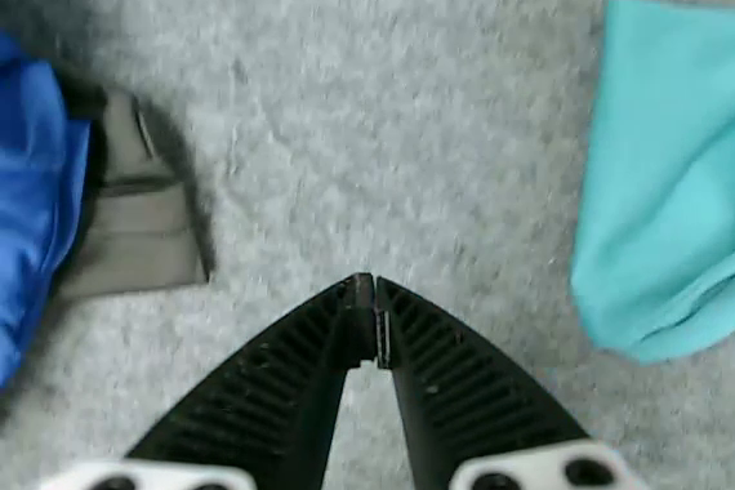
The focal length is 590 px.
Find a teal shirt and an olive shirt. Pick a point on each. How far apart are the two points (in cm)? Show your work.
Teal shirt: pixel (711, 191), depth ≈ 22.8 cm
Olive shirt: pixel (130, 235), depth ≈ 22.3 cm
Difference across the image ≈ 22.3 cm
Depth difference = 22.8 - 22.3 = 0.5 cm
Straight-line distance = √(difference across the image² + depth difference²) = √(22.3² + 0.5²) = 22.3 cm
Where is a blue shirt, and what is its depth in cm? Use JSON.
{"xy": [26, 215], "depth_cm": 19.4}
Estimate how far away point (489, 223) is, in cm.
23.8
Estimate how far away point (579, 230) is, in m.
0.231
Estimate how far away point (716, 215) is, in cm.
23.0
